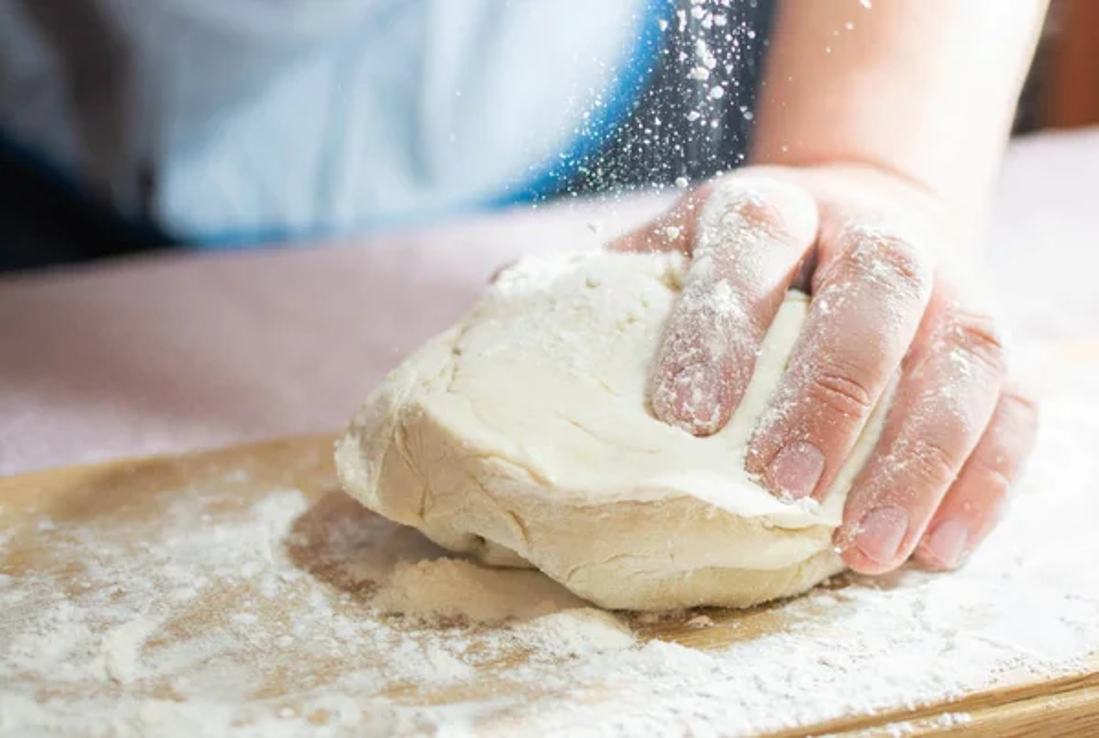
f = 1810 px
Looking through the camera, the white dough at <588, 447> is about 49.7 cm away.
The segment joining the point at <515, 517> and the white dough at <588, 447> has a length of 2.8 cm.
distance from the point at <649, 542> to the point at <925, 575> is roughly 8.8 cm
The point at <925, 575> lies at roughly 51.6 cm from the camera.
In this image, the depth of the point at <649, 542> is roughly 48.4 cm.
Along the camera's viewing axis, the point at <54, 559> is 53.6 cm out.
